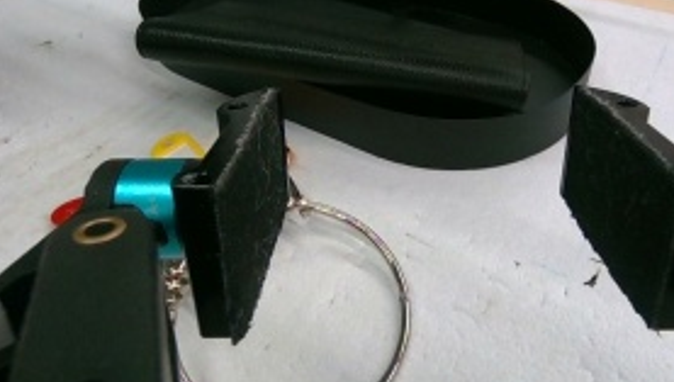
<question>How far does the folded black wallet seen at <332, 47> lie from the point of view of this shot?</question>
<answer>23.6 centimetres</answer>
<question>Estimate the depth separation of the surface at <480, 35> relative to the surface at <448, 59>.</question>
<answer>9.9 centimetres</answer>
<question>Work out how far the black oval tray seen at <548, 125> is from the folded black wallet seen at <332, 47>.</question>
<answer>10.6 centimetres</answer>
<question>What's the straight distance from the surface at <354, 266> over to the surface at <244, 380>?</question>
<answer>5.7 centimetres</answer>
<question>Where along the depth axis is the surface at <582, 193>, counting from the camera?</question>
<answer>10.3 centimetres</answer>
<question>How far does the surface at <582, 193> sit from the surface at <448, 59>?</question>
<answer>14.0 centimetres</answer>
<question>So how far is the surface at <594, 234> from the surface at <361, 327>?</question>
<answer>10.7 centimetres</answer>
<question>So how far away from us is the black oval tray seen at <548, 125> in this picture?</question>
<answer>23.6 centimetres</answer>
